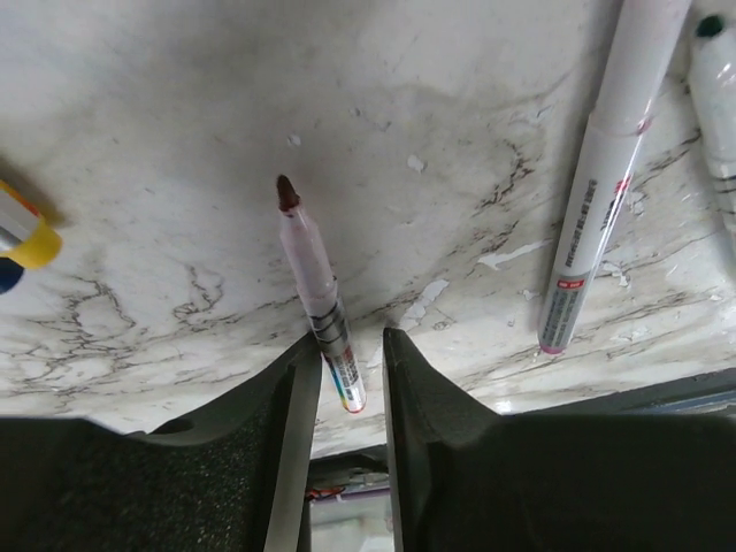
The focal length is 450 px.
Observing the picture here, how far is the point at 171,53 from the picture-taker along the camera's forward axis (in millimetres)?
64

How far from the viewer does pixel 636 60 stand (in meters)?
0.07

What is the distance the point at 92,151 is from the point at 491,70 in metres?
0.07

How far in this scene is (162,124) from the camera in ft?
0.24

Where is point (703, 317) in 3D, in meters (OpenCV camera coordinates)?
(0.125, 0.014, 0.169)

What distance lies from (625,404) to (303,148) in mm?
270

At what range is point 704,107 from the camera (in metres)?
0.07

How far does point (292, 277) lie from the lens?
4.59 inches

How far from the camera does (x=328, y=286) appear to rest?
0.374 ft

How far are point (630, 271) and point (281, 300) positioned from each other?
103 millimetres

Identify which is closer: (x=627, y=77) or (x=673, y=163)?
(x=627, y=77)

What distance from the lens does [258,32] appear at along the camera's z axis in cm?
6.3

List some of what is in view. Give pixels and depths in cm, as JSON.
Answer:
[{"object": "yellow-capped pen", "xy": [32, 239], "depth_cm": 8.3}, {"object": "table", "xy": [460, 92], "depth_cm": 7.5}, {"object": "red-tipped pen", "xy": [308, 270], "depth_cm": 10.6}]

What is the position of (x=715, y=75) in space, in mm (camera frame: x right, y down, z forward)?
(53, -32, 70)

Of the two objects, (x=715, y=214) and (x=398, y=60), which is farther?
(x=715, y=214)

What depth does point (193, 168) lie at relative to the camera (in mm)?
83

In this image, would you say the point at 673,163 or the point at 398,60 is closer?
the point at 398,60

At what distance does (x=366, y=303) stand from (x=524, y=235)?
0.157ft
